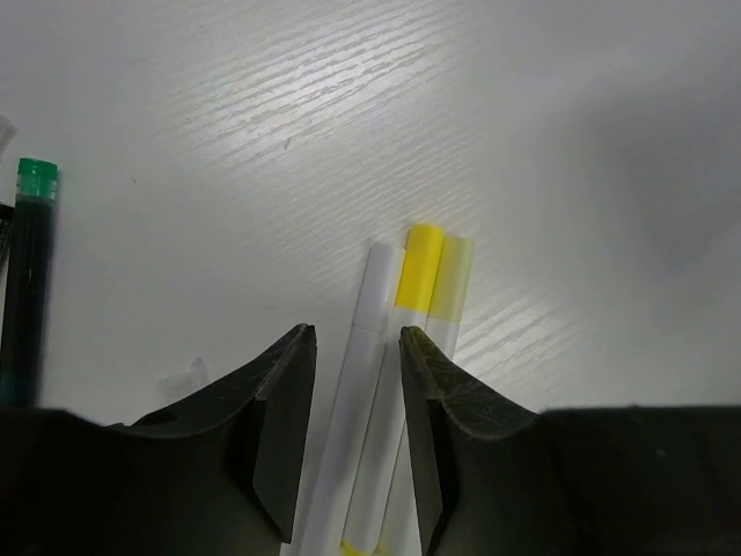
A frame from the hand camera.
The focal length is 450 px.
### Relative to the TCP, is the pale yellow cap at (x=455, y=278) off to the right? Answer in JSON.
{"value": true}

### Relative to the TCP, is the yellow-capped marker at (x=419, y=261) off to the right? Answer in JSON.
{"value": true}

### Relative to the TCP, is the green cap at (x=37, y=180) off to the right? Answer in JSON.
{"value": false}

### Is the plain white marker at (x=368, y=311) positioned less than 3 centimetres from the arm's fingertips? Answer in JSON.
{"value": true}

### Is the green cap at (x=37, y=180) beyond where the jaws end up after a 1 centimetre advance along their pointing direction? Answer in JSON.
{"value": true}

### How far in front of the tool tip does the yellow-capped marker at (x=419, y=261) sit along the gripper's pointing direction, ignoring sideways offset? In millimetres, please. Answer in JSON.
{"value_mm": 27}

